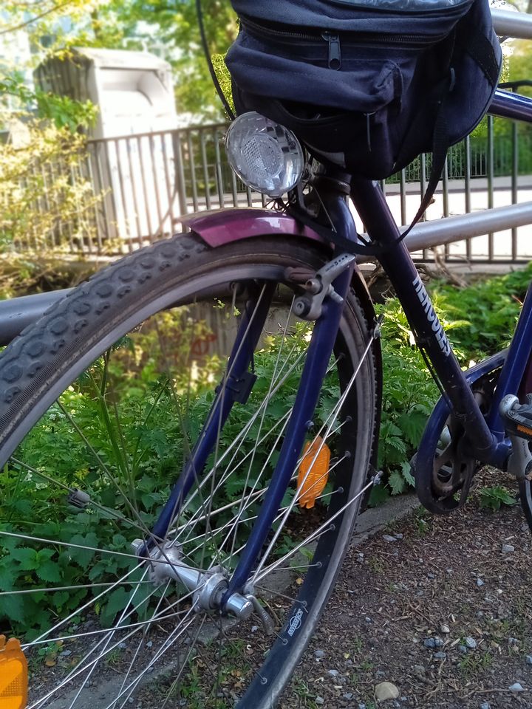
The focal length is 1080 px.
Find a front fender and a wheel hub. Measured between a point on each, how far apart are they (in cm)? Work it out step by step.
Front fender: at (279, 224), depth ≈ 110.0 cm
Wheel hub: at (195, 580), depth ≈ 113.9 cm
Offset in the image plane ≈ 38.2 cm
Depth offset = 113.9 - 110.0 = 3.9 cm
Distance = sqrt(offset in the image plane^2 + depth offset^2) = sqrt(38.2^2 + 3.9^2) = 38.4 cm
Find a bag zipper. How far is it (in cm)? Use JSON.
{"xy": [339, 35], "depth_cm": 98.8}
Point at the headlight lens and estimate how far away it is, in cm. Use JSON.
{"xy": [264, 154], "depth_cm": 105.4}
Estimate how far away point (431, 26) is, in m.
1.003
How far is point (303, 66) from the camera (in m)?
0.989
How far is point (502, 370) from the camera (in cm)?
142.4
